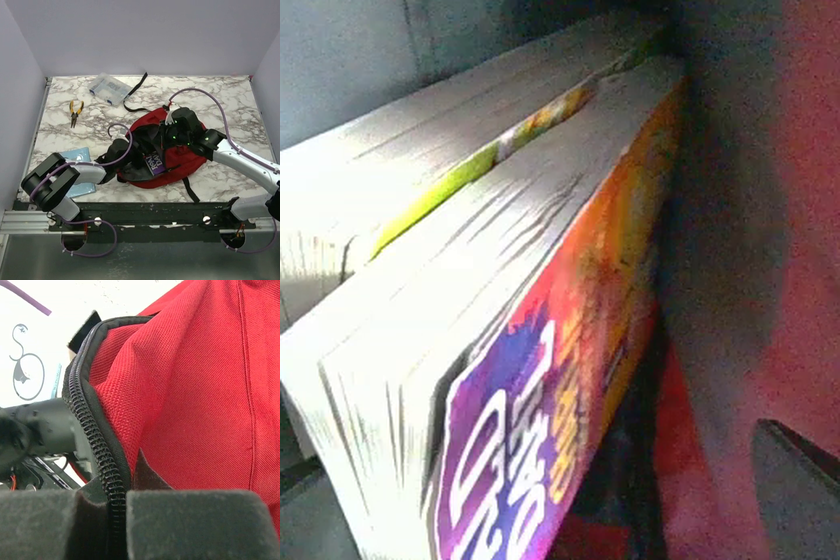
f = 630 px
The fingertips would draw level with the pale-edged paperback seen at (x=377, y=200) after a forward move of 0.4 inches.
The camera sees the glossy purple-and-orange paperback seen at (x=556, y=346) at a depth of 5.2 inches.
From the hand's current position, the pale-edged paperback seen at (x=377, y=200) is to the left.
